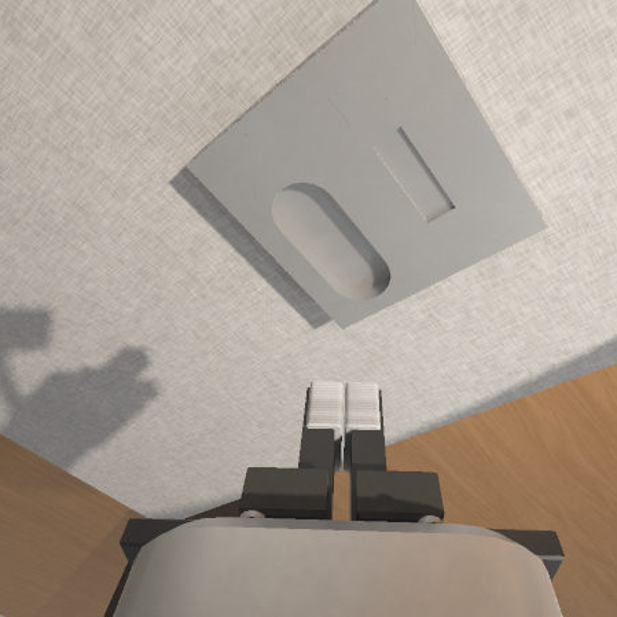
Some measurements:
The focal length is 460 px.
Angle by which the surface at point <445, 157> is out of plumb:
90°
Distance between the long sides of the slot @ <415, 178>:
2.1 cm
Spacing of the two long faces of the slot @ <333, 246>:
4.7 cm
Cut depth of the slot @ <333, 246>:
1.5 cm
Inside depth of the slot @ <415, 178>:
0.3 cm
